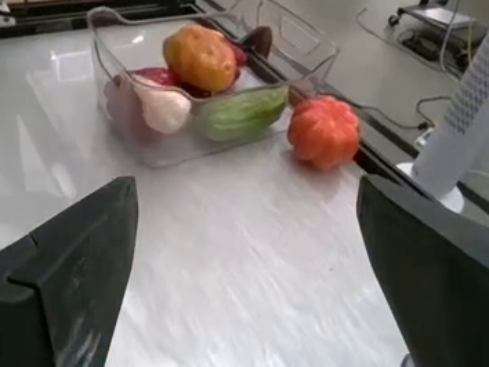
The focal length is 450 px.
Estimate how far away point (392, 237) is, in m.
0.089
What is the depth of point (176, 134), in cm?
45.8
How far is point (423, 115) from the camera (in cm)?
244.4
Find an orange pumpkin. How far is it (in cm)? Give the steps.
Location: (322, 131)
Edge pixels: (323, 97), (323, 170)
Size in the image = 170 - 97 = 73 px
True size ≈ 8.1 cm
Depth = focal length * true size / size in the image = 450 * 8.1 / 73 = 49.9 cm
